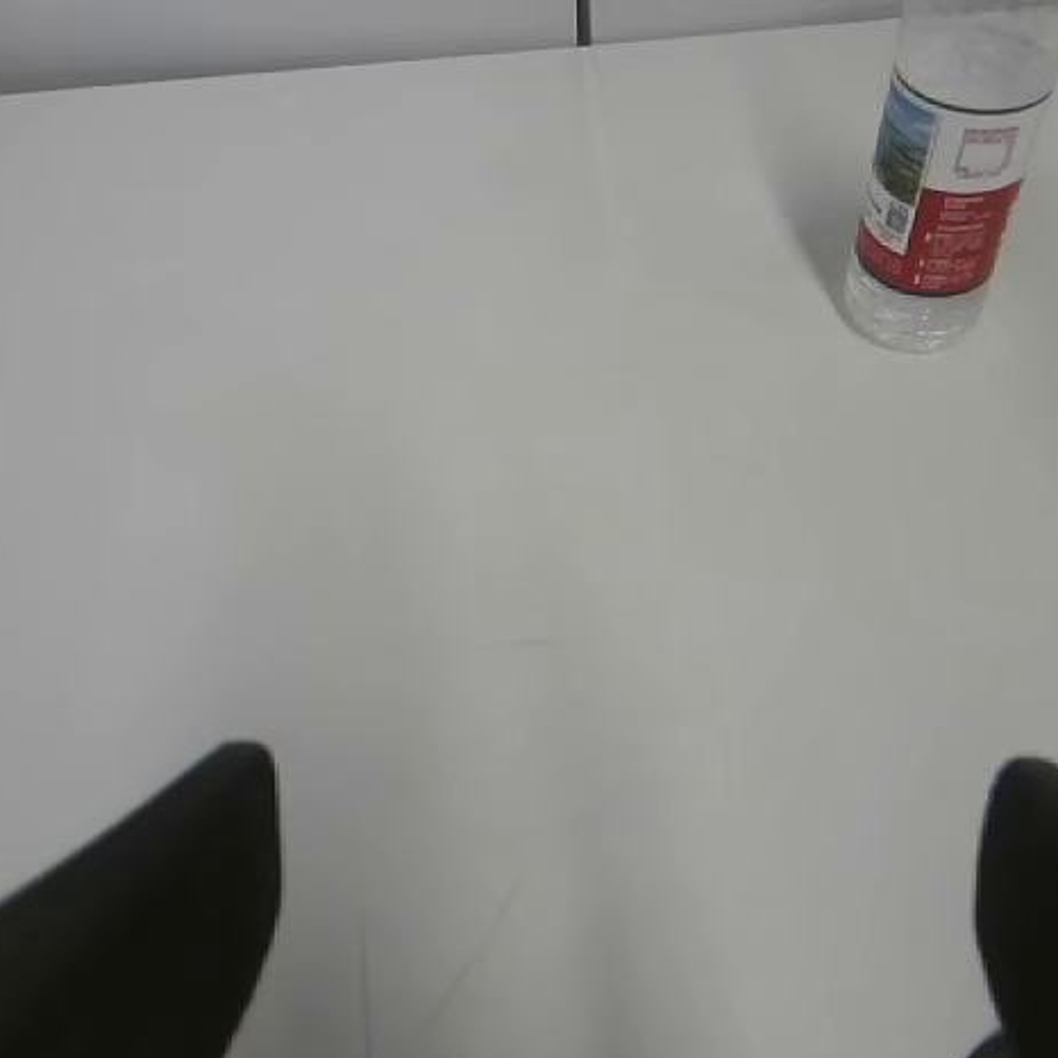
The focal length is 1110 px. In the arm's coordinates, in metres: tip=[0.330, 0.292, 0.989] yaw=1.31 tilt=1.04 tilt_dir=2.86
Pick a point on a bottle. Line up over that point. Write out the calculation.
Bottle: at (943, 191)
Where the gripper would land: below the picture
Offset right in the picture ≈ 0.127 m
Offset up in the picture ≈ 0.330 m
Picture right, in the arm's axes = (cos(yaw), sin(yaw)) = (cos(1.31), sin(1.31)) = (0.258, 0.966)
Picture up, in the arm's axes = (-sin(yaw), cos(yaw)) = (-0.966, 0.258)
Move = offset right × picture right + offset up × picture up = 0.127 × (0.258, 0.966) + 0.330 × (-0.966, 0.258) = (-0.286, 0.208) m
Target = tip + move = (0.330, 0.292) + (-0.286, 0.208) = (0.044, 0.500) m
Length of the move = √((-0.286)² + 0.208²) = 0.354 m
Already lined up (within 0.02 m)? 0.354 ≥ 0.02, so no
